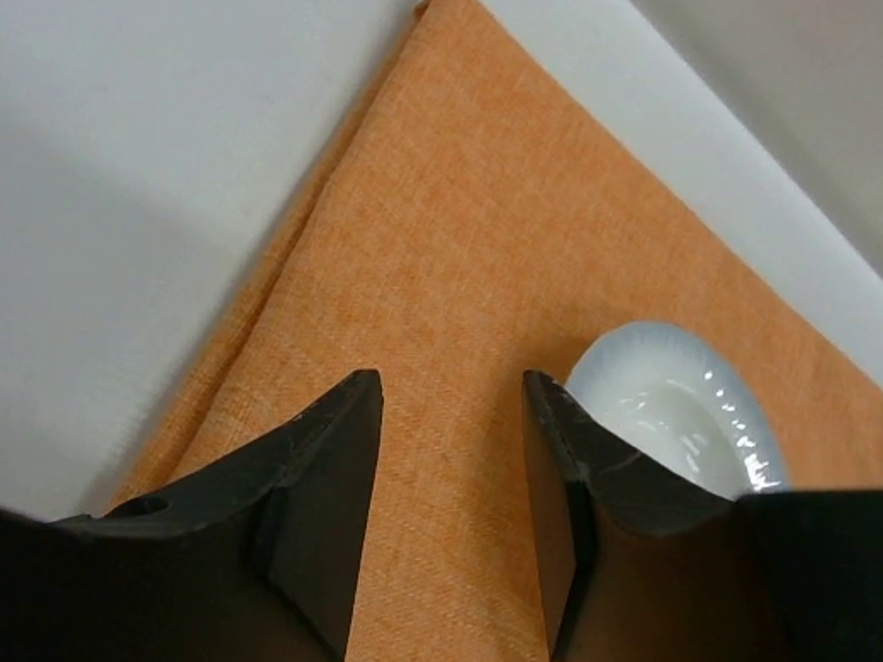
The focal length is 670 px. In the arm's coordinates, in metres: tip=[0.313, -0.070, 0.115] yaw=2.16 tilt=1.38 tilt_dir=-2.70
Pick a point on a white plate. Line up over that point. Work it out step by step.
White plate: at (649, 381)
Going straight down, the gripper lands at: (282, 464)
Offset right in the picture: about 0.165 m
Offset up in the picture: about 0.057 m
Picture right, in the arm's axes = (cos(yaw), sin(yaw)) = (cos(2.16), sin(2.16)) = (-0.556, 0.831)
Picture up, in the arm's axes = (-sin(yaw), cos(yaw)) = (-0.831, -0.556)
Move = offset right * picture right + offset up * picture up = 0.165 * (-0.556, 0.831) + 0.057 * (-0.831, -0.556) = (-0.139, 0.105) m
New position = tip + move = (0.313, -0.070) + (-0.139, 0.105) = (0.174, 0.035) m
Length of the move = sqrt((-0.139)^2 + 0.105^2) = 0.174 m
Already lined up (within 0.02 m)? 0.174 >= 0.02, so no
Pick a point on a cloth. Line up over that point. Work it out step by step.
Cloth: at (472, 231)
Going straight down, the gripper lands at: (282, 464)
Offset right in the picture: about 0.072 m
Offset up in the picture: about 0.115 m
Picture right, in the arm's axes = (cos(yaw), sin(yaw)) = (cos(2.16), sin(2.16)) = (-0.556, 0.831)
Picture up, in the arm's axes = (-sin(yaw), cos(yaw)) = (-0.831, -0.556)
Move = offset right * picture right + offset up * picture up = 0.072 * (-0.556, 0.831) + 0.115 * (-0.831, -0.556) = (-0.136, -0.004) m
New position = tip + move = (0.313, -0.070) + (-0.136, -0.004) = (0.177, -0.074) m
Length of the move = sqrt((-0.136)^2 + (-0.004)^2) = 0.136 m
Already lined up (within 0.02 m)? 0.136 >= 0.02, so no
